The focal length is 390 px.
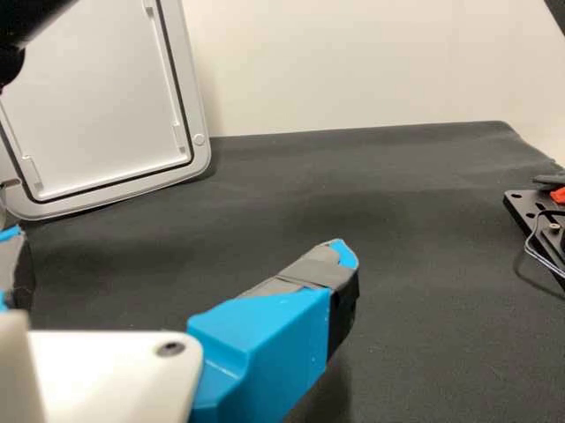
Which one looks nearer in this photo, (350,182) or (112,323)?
(112,323)

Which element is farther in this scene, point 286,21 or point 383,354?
point 286,21

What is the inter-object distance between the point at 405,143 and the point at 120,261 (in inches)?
17.46

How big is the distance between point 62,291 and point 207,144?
0.890 ft

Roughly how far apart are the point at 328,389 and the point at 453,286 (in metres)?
0.14

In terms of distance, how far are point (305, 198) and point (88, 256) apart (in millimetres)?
244

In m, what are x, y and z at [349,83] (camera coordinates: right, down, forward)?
(0.114, -0.217, 0.662)

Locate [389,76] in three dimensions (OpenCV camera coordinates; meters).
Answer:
(0.178, -0.224, 0.650)

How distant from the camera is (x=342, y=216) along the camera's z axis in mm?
430

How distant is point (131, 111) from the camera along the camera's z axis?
0.49 metres

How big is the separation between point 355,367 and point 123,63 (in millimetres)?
419

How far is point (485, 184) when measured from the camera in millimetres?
467

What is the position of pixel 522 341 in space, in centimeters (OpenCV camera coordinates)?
(15.7, 8.4, 26.0)

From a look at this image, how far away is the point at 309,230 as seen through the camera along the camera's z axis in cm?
41.0

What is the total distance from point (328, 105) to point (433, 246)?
38.9 cm

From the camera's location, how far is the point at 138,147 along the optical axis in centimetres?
51.2

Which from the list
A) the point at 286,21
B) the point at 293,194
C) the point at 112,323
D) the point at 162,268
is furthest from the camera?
the point at 286,21

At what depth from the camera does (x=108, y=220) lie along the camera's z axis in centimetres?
47.5

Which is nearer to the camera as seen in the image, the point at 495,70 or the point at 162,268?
the point at 162,268

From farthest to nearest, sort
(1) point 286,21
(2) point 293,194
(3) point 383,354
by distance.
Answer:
(1) point 286,21 > (2) point 293,194 > (3) point 383,354

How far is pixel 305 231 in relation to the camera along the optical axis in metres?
0.41

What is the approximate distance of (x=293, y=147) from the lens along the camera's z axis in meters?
0.65

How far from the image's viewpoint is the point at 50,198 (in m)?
0.47
